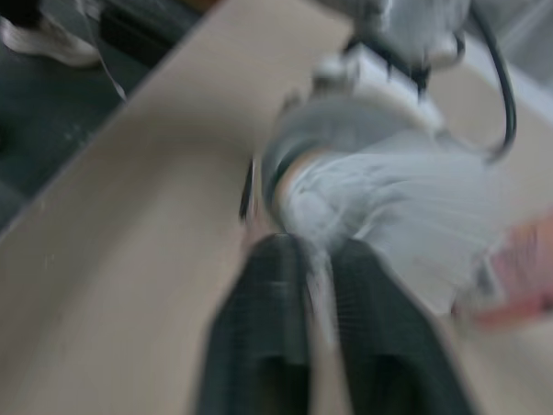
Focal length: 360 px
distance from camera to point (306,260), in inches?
3 in.
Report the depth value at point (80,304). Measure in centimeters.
20 cm.
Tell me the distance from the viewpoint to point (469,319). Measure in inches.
12 in.
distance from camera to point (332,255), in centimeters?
9 cm.
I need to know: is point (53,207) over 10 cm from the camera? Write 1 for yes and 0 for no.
1
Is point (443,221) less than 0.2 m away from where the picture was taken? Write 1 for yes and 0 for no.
1
